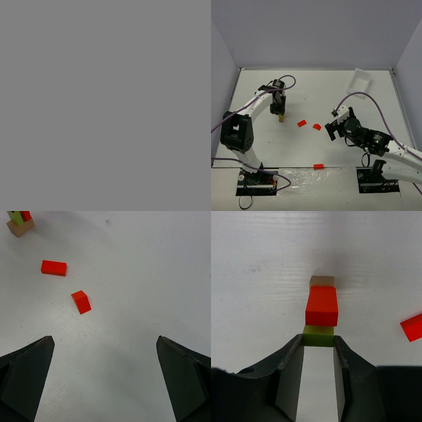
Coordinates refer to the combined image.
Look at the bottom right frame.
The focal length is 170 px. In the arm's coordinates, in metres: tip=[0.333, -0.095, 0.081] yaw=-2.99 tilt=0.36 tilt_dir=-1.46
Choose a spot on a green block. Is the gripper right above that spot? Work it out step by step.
Green block: at (318, 335)
Going straight down, the gripper lands at: (318, 338)
Error right in the picture ≈ 0.000 m
Error up in the picture ≈ 0.011 m
Picture right, in the arm's axes = (cos(yaw), sin(yaw)) = (cos(-2.99), sin(-2.99)) = (-0.989, -0.151)
Picture up, in the arm's axes = (-sin(yaw), cos(yaw)) = (0.151, -0.989)
Move = error right × picture right + error up × picture up = 0.000 × (-0.989, -0.151) + 0.011 × (0.151, -0.989) = (0.002, -0.011) m
Goal = tip + move = (0.333, -0.095) + (0.002, -0.011) = (0.335, -0.106) m
Distance to move = √(0.002² + (-0.011)²) = 0.011 m
Lined up (within 0.02 m)? 0.011 < 0.02, so yes
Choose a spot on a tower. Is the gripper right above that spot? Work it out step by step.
Tower: at (321, 306)
Going straight down, the gripper lands at: (318, 338)
Error right in the picture ≈ 0.003 m
Error up in the picture ≈ 0.032 m
Picture right, in the arm's axes = (cos(yaw), sin(yaw)) = (cos(-2.99), sin(-2.99)) = (-0.989, -0.151)
Picture up, in the arm's axes = (-sin(yaw), cos(yaw)) = (0.151, -0.989)
Move = error right × picture right + error up × picture up = 0.003 × (-0.989, -0.151) + 0.032 × (0.151, -0.989) = (0.002, -0.032) m
Goal = tip + move = (0.333, -0.095) + (0.002, -0.032) = (0.335, -0.127) m
Distance to move = √(0.002² + (-0.032)²) = 0.032 m
Lined up (within 0.02 m)? 0.032 ≥ 0.02, so no
